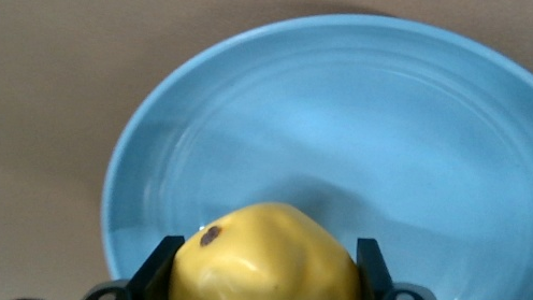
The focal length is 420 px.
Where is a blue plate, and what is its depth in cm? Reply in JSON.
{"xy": [411, 138], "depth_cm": 16.1}
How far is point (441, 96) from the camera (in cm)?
15.2
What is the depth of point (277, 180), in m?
0.175
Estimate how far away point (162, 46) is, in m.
0.172
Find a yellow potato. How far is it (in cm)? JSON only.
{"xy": [265, 286], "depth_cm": 12.6}
